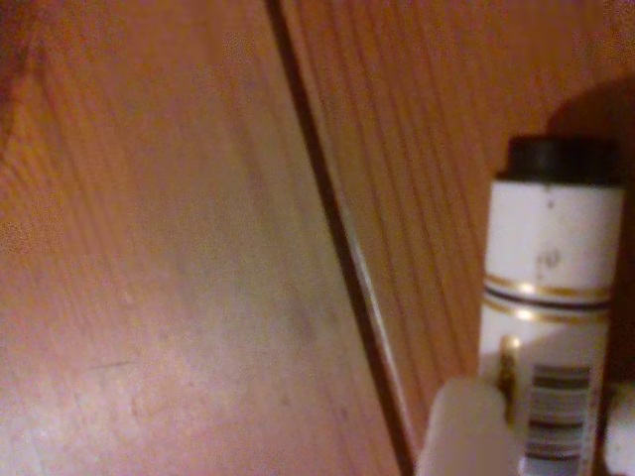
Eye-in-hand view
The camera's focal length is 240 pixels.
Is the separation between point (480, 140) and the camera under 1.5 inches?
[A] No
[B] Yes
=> A
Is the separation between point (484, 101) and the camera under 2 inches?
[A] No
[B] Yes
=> A
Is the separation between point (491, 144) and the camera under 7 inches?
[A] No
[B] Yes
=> B
